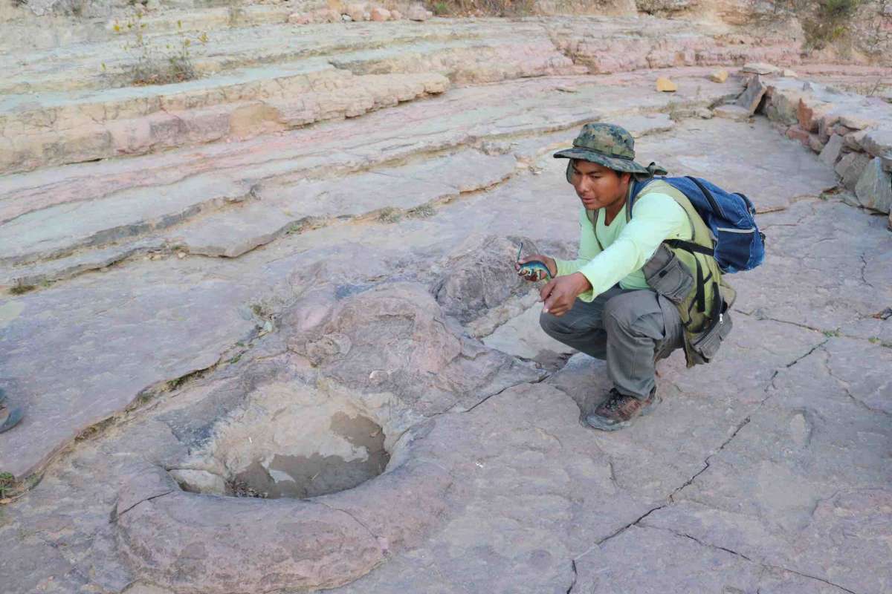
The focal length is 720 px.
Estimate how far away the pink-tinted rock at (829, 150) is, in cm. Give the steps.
Opposite edges: (840, 136), (824, 163)
Real size ≈ 25.5 cm
Size in pixels = √((840 - 824)² + (163 - 136)²) = 31 px
Depth = focal length × real size / size in pixels = 720 × 25.5 / 31 = 592.3 cm
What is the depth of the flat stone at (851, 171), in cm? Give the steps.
Opposite edges: (863, 153), (844, 188)
Real size ≈ 29.1 cm
Size in pixels = √((863 - 844)² + (188 - 153)²) = 40 px
Depth = focal length × real size / size in pixels = 720 × 29.1 / 40 = 523.8 cm
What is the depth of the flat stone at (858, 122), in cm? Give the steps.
Opposite edges: (838, 117), (871, 125)
Real size ≈ 26.3 cm
Size in pixels = √((871 - 838)² + (125 - 117)²) = 34 px
Depth = focal length × real size / size in pixels = 720 × 26.3 / 34 = 556.9 cm
